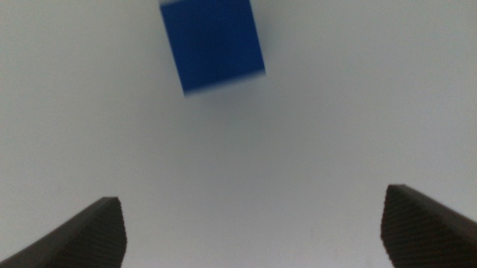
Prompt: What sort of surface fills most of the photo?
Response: A plain, pale grey flat surface

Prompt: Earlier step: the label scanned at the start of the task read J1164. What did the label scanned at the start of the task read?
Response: J1164

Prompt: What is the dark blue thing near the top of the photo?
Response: A block

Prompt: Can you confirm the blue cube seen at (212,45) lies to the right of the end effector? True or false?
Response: False

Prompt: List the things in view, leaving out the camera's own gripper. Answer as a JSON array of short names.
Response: ["blue block", "pale grey surface"]

